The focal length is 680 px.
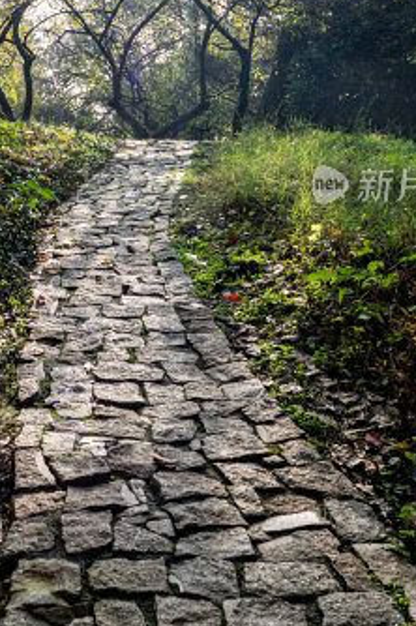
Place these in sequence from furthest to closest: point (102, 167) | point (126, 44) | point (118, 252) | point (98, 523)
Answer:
point (126, 44), point (102, 167), point (118, 252), point (98, 523)

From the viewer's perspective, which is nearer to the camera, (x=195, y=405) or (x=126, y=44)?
(x=195, y=405)

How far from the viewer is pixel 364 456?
3.83 metres

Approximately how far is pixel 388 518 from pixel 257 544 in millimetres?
639

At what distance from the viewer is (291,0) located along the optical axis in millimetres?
15124

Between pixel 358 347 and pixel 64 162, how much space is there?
7062mm

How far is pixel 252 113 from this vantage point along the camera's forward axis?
668 inches

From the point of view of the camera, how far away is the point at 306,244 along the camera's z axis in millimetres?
6021

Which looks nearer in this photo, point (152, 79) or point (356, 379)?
point (356, 379)

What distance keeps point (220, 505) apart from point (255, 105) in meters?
15.0

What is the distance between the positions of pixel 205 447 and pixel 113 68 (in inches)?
586

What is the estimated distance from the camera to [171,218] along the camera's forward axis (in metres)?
8.31

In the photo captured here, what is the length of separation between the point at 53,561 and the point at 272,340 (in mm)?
2490

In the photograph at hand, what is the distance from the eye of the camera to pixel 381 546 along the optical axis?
3.25 metres

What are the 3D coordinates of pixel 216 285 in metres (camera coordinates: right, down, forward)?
(0.06, -0.27, 6.21)

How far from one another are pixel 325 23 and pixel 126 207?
8.55 metres

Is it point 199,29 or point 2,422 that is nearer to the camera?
point 2,422

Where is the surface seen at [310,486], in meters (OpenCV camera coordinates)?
(0.46, 0.79, 3.61)

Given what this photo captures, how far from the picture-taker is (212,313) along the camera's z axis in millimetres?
5703

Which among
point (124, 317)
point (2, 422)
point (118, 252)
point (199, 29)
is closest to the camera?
point (2, 422)

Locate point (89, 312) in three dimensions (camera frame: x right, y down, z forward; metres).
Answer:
(-0.99, -0.03, 5.66)

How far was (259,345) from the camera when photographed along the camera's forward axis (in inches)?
200

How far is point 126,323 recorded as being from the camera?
550cm
